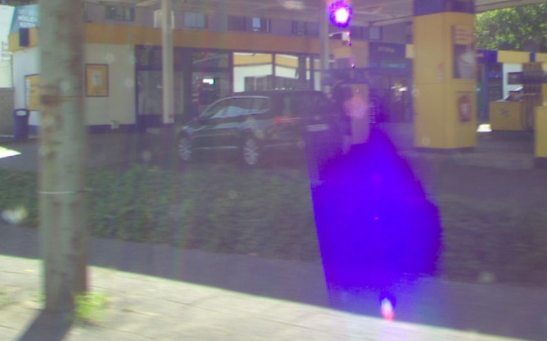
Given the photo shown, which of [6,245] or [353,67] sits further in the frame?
[353,67]

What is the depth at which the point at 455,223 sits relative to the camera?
17.8 feet

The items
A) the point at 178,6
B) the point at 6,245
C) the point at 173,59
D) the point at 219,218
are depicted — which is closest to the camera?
the point at 219,218

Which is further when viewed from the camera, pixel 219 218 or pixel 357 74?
pixel 357 74

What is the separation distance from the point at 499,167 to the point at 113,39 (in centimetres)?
1545

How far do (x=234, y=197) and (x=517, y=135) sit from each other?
14.2 meters

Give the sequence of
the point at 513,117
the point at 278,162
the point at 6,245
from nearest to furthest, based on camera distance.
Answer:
the point at 6,245, the point at 278,162, the point at 513,117

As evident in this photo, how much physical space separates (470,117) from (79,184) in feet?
31.0

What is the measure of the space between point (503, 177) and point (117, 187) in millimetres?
5761

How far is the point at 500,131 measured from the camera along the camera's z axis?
65.5 ft

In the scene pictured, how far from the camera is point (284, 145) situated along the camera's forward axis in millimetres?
12686

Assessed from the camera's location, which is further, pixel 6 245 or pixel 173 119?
pixel 173 119

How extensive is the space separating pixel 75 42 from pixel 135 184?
13.0 ft

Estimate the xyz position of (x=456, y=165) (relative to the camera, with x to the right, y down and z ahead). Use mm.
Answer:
(3336, -83, 12097)

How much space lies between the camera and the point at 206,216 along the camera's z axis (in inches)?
284

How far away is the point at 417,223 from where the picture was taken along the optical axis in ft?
18.8

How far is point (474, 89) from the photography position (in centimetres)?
1293

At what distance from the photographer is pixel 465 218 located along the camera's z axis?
5681 millimetres

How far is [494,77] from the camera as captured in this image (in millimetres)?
34394

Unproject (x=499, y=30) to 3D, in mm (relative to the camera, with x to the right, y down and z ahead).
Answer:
(14369, -8556, 41366)

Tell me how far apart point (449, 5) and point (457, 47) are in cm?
77

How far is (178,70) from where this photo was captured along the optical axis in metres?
24.7

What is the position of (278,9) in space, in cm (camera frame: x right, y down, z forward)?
(21, -618, 2687)
